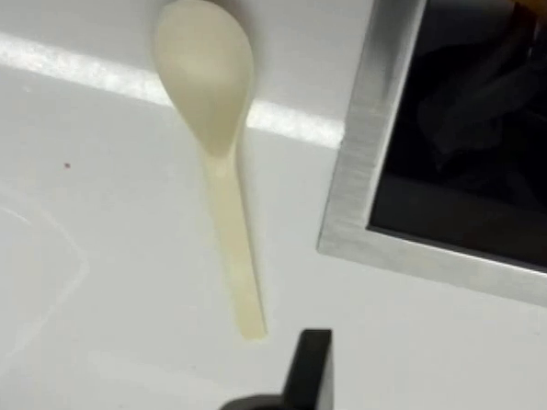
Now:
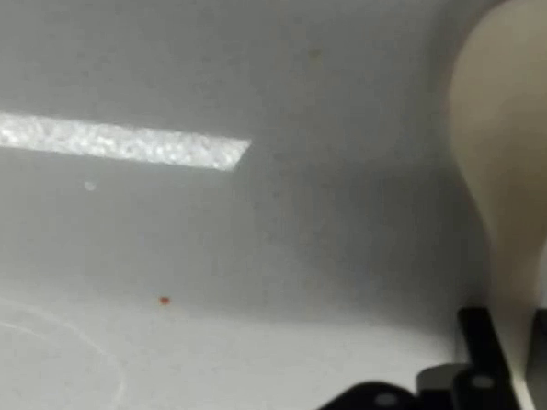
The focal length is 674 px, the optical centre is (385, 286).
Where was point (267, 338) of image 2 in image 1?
[128, 198]
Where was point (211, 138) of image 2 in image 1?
[99, 70]
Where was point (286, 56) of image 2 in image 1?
[143, 29]
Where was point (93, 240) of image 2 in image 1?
[28, 121]
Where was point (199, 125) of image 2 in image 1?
[93, 62]
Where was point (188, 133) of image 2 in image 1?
[86, 65]
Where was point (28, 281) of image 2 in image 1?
out of view
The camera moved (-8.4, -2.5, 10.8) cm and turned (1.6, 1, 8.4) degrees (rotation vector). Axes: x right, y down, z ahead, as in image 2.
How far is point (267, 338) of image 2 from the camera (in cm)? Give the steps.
Same point in image 1: (128, 198)
Lens distortion: small
With the camera's turn undone = (128, 198) rotated by (-1.6, -1, -8.4) degrees = (106, 256)
Parallax in x = 106 − 267 = -161 px
Pixels from centre = 106 − 385 = -279 px
Depth = (focal length × move right − pixels from centre × move ahead) / parallax = (674 × (-8.4) − (-279) × 10.8) / (-161) = (-5661.6 − (-3013.2)) / (-161) = -2648.4 / (-161) = 16.4 cm
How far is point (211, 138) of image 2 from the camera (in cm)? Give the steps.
Same point in image 1: (99, 70)
Lens distortion: small
With the camera's turn undone = (99, 70) rotated by (-1.6, -1, -8.4) degrees = (60, 134)
Parallax in x = 60 − 211 = -151 px
Pixels from centre = 60 − 385 = -325 px
Depth = (focal length × move right − pixels from centre × move ahead) / parallax = (674 × (-8.4) − (-325) × 10.8) / (-151) = (-5661.6 − (-3510)) / (-151) = -2151.6 / (-151) = 14.2 cm
